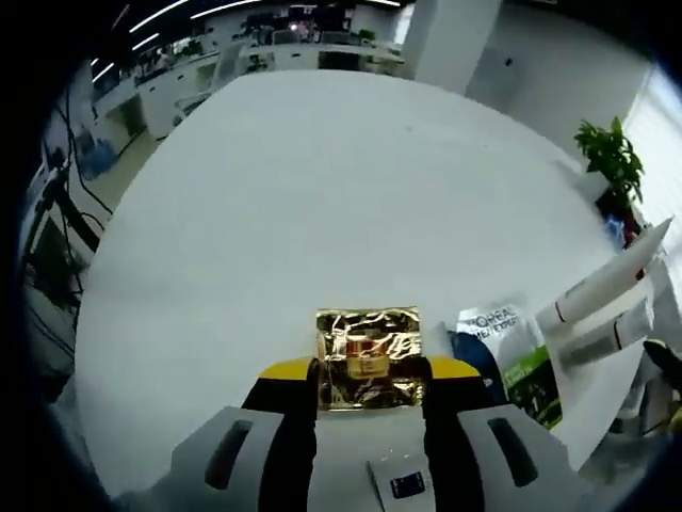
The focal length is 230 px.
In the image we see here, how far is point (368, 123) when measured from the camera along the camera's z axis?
0.337 m

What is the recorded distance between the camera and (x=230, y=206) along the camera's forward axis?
0.196 m

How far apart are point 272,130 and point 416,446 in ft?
1.351

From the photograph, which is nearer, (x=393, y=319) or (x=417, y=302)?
(x=393, y=319)

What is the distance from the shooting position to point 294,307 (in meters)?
0.157

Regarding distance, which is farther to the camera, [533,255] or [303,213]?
[533,255]

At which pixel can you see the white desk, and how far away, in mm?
(320,192), 223 mm

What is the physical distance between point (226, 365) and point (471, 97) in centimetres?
358.7

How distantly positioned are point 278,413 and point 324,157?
0.888 ft

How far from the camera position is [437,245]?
0.211 meters

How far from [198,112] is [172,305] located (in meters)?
0.482

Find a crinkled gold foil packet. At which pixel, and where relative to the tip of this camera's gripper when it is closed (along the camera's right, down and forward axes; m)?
[366,360], offset (0.004, 0.005, -0.003)

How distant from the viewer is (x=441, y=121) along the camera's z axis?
0.427m

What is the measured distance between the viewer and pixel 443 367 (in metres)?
0.089

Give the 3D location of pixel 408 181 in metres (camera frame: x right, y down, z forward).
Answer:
(0.056, -0.098, 0.257)

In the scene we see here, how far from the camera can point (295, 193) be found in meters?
0.217

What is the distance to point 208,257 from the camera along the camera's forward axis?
0.537 feet

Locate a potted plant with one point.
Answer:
(611,160)

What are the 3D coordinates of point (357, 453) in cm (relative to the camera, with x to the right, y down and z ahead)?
(-0.4, 12.5, 10.9)

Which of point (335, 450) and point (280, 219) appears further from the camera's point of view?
point (280, 219)
